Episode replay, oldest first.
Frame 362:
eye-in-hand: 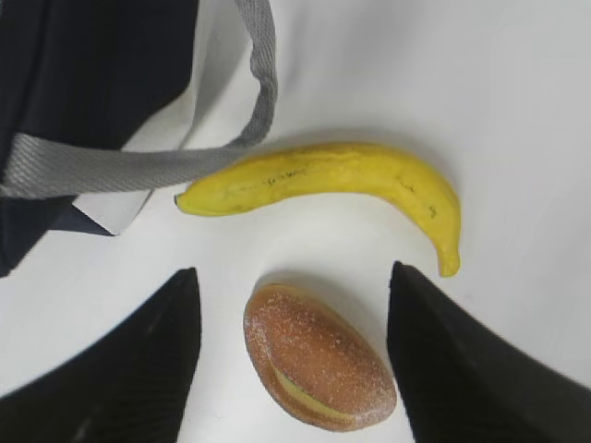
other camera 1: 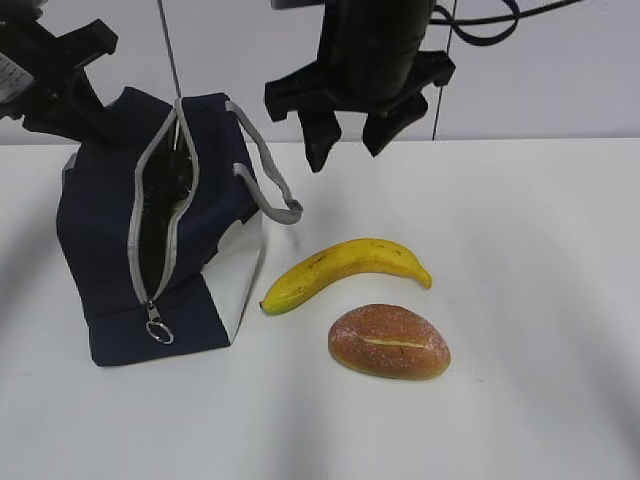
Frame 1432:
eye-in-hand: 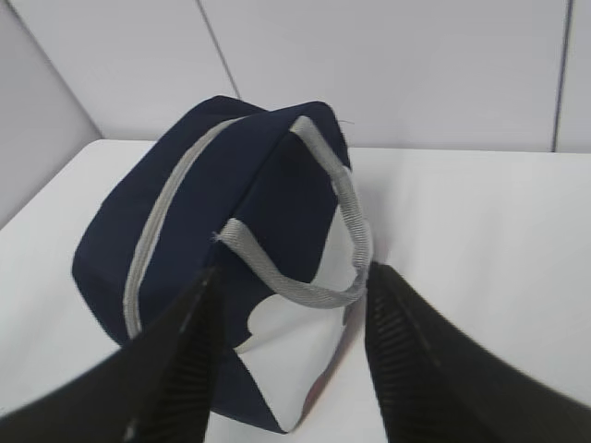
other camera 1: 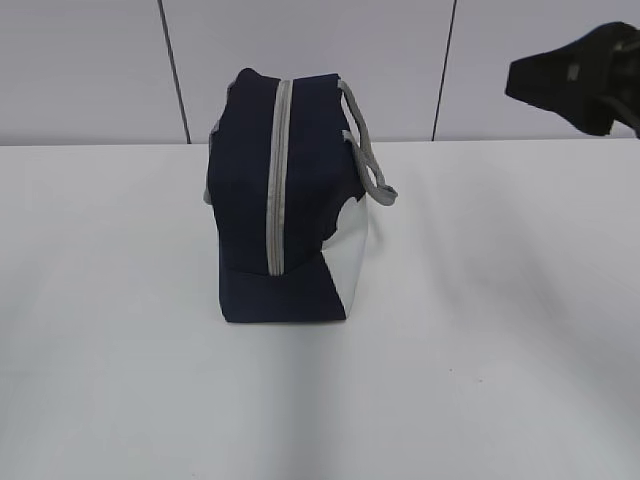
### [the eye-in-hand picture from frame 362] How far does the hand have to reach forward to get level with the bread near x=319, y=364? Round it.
10 cm in the pointing direction.

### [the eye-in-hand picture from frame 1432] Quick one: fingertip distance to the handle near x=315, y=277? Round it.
Roughly 23 cm.

